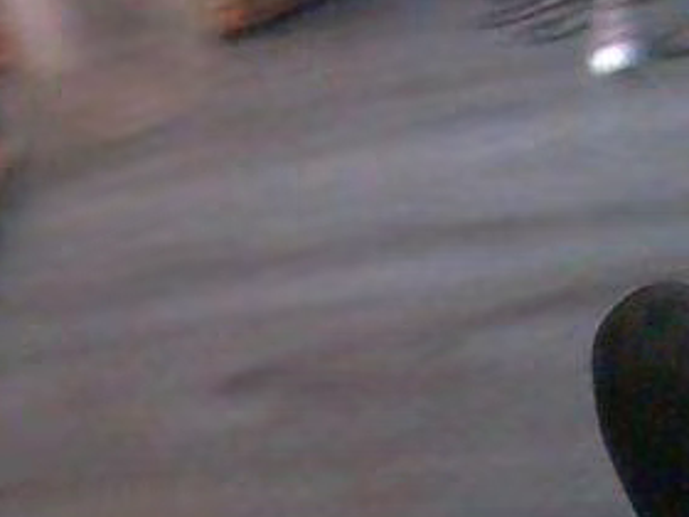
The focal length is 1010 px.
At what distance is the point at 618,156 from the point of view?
331 mm

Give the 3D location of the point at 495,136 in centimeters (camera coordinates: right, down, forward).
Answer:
(5.1, -4.2, 35.5)

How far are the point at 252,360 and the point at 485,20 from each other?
0.268 meters

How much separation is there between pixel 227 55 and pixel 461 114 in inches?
5.54

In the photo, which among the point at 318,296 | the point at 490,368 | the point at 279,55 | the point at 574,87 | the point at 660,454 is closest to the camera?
the point at 660,454

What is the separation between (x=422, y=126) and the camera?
1.212 feet

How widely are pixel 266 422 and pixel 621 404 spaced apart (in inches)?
5.61

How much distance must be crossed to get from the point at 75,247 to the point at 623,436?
0.249 meters

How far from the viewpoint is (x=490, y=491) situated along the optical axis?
8.06 inches

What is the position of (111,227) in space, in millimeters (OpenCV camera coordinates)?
(-77, -10, 325)

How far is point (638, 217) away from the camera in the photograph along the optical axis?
29.3 centimetres

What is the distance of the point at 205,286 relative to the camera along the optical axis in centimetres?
28.6

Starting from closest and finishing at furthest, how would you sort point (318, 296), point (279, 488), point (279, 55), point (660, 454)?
1. point (660, 454)
2. point (279, 488)
3. point (318, 296)
4. point (279, 55)

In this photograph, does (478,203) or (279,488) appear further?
(478,203)

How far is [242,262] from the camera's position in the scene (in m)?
0.295

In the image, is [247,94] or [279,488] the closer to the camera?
[279,488]

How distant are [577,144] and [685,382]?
266mm

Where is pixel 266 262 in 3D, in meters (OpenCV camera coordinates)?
(-0.023, 0.001, 0.294)

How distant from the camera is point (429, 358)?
0.245m

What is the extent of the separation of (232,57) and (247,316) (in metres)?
0.224

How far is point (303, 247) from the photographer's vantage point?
30.0 centimetres

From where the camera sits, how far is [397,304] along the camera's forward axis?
0.267m

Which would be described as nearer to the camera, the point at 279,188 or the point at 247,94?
the point at 279,188
